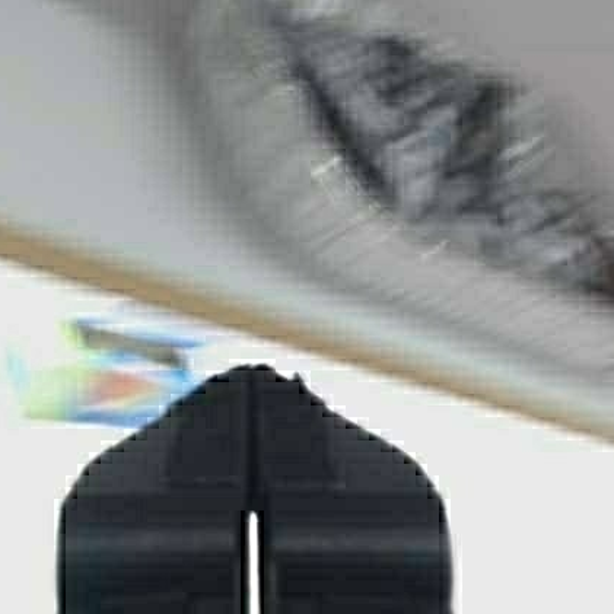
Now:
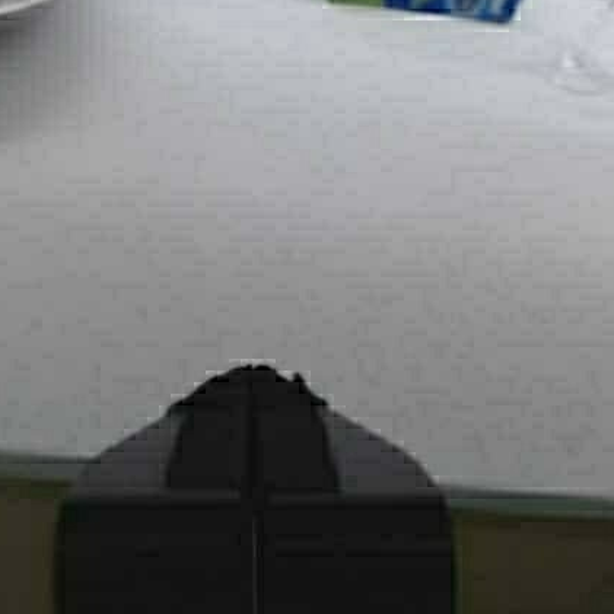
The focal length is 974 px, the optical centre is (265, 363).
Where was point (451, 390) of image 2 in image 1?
out of view
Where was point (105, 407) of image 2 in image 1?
out of view
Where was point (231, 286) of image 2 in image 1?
out of view
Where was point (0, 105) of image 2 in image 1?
out of view
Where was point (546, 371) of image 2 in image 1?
out of view
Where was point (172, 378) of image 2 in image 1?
out of view
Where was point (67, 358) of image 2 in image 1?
out of view
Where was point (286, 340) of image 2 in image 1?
out of view
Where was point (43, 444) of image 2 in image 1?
out of view
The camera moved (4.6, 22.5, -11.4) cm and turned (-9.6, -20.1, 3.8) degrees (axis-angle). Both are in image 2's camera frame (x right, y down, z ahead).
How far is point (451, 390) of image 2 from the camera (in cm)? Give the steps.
Match in image 1: out of view, so can't triangulate
Depth ~ 60.8 cm
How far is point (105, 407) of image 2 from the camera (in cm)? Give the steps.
Match in image 1: out of view, so can't triangulate
Depth ~ 53.9 cm
